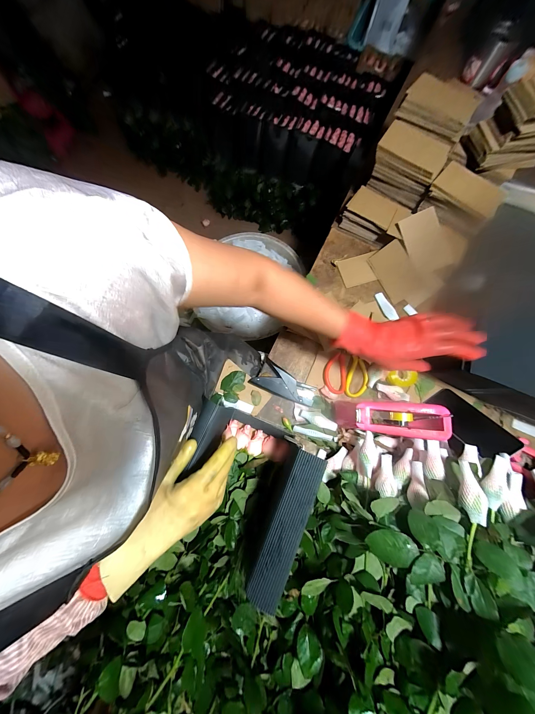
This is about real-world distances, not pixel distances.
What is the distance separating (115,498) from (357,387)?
1.617 ft

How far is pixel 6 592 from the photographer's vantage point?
0.532ft

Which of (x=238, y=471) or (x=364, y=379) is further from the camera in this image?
(x=364, y=379)

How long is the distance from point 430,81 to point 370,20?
1.36 metres

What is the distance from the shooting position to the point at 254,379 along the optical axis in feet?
1.78

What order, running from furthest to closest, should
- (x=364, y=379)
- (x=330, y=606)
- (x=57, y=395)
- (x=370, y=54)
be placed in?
(x=370, y=54) → (x=364, y=379) → (x=330, y=606) → (x=57, y=395)

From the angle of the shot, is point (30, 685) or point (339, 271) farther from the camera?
point (30, 685)

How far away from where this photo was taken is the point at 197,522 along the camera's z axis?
1.058ft

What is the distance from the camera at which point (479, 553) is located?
0.33 meters

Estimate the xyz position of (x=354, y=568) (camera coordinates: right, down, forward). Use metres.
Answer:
(0.145, 0.353, 0.386)

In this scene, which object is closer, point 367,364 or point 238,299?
point 238,299

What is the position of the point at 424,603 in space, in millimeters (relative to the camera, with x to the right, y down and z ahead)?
(230, 361, 339)

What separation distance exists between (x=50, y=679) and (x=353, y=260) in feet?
7.29

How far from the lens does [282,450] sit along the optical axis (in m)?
0.48

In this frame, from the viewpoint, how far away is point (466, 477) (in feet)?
1.17

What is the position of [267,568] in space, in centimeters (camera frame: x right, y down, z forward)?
(0.0, 29.6, 32.5)

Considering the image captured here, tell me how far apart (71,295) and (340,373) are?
1.684 ft

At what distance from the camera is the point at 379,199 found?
22.95 inches

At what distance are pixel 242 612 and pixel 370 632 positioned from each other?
21.3cm

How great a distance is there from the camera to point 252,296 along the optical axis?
13.66 inches

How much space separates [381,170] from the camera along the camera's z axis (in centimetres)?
54.4

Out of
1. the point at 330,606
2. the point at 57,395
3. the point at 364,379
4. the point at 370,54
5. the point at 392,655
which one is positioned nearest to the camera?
the point at 57,395

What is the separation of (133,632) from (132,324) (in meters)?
0.58
